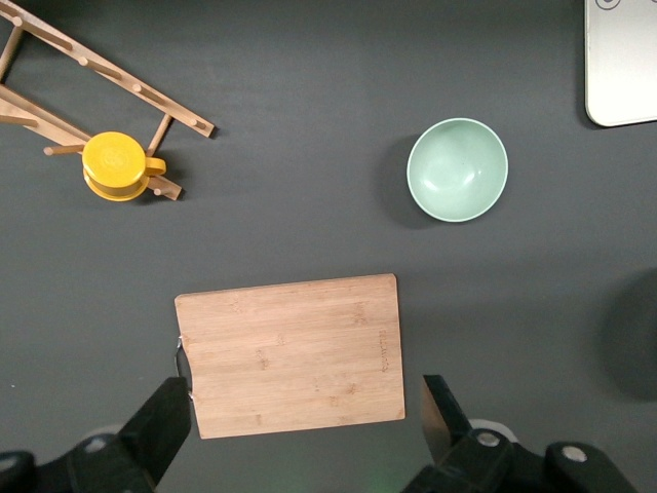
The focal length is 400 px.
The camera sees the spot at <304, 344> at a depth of 60.7 centimetres.
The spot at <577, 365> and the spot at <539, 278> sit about 16.4 centimetres from each other.
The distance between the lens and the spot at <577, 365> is 63.9 centimetres.
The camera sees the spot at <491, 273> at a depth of 60.8 centimetres.
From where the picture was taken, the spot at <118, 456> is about 10.0 centimetres away.
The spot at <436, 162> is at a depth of 56.2 centimetres.
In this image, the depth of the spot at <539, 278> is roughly 61.1 centimetres.
